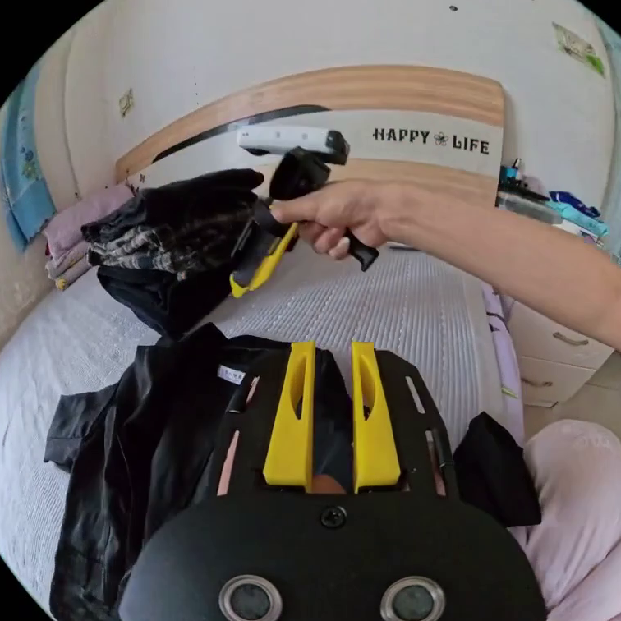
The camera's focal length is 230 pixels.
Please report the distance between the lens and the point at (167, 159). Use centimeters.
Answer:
98.6
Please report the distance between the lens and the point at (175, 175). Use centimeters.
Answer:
102.1
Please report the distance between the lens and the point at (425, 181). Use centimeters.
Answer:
63.9
